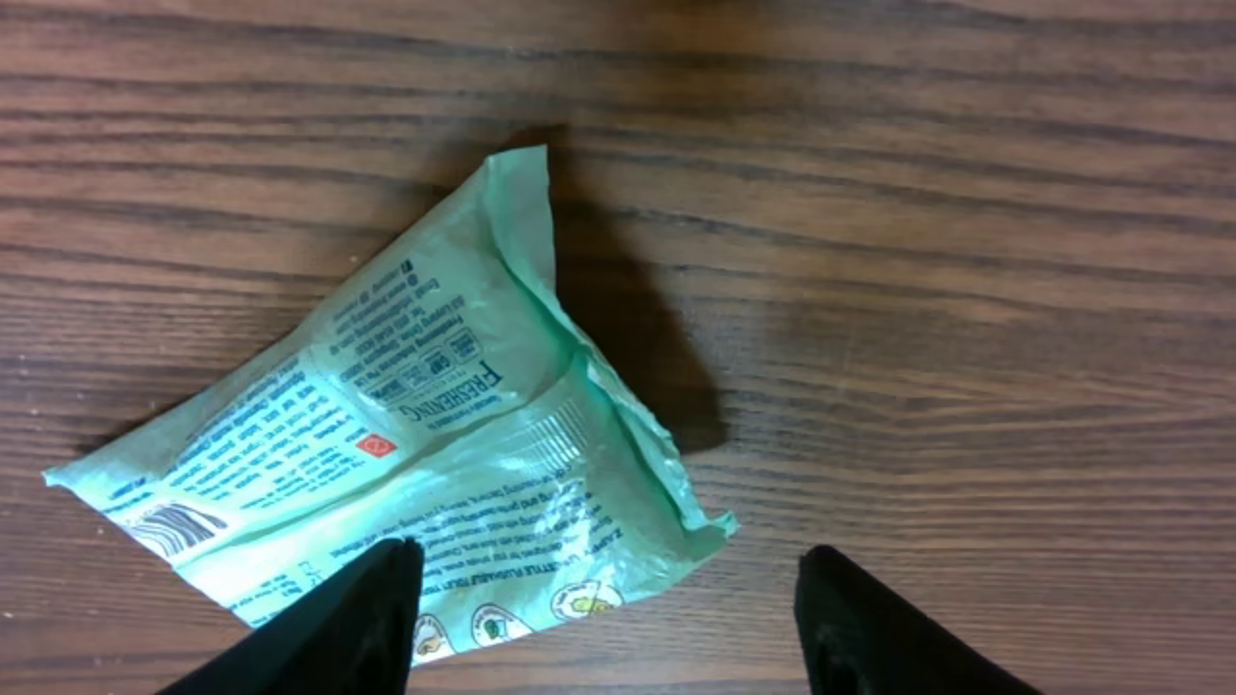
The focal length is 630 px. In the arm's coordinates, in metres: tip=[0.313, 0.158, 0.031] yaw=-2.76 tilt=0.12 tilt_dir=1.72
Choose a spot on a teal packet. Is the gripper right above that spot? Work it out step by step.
Teal packet: at (435, 421)
Going straight down, the gripper lands at: (615, 486)
Offset right in the image ~ -0.031 m
Offset up in the image ~ 0.010 m
Image right, in the arm's axes = (cos(yaw), sin(yaw)) = (cos(-2.76), sin(-2.76)) = (-0.928, -0.372)
Image up, in the arm's axes = (-sin(yaw), cos(yaw)) = (0.372, -0.928)
Move = offset right * image right + offset up * image up = -0.031 * (-0.928, -0.372) + 0.010 * (0.372, -0.928) = (0.032, 0.002) m
Goal = tip + move = (0.313, 0.158) + (0.032, 0.002) = (0.345, 0.160) m
Distance to move = sqrt(0.032**2 + 0.002**2) = 0.032 m
Lined up (within 0.02 m)? 0.032 >= 0.02, so no
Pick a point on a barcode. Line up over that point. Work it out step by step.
Barcode: at (174, 528)
Going straight down, the gripper lands at: (615, 486)
Offset right in the image ~ -0.091 m
Offset up in the image ~ -0.020 m
Image right, in the arm's axes = (cos(yaw), sin(yaw)) = (cos(-2.76), sin(-2.76)) = (-0.928, -0.372)
Image up, in the arm's axes = (-sin(yaw), cos(yaw)) = (0.372, -0.928)
Move = offset right * image right + offset up * image up = -0.091 * (-0.928, -0.372) + (-0.020) * (0.372, -0.928) = (0.077, 0.052) m
Goal = tip + move = (0.313, 0.158) + (0.077, 0.052) = (0.390, 0.210) m
Distance to move = sqrt(0.077**2 + 0.052**2) = 0.093 m
Lined up to begin with (within 0.02 m)? 0.093 >= 0.02, so no
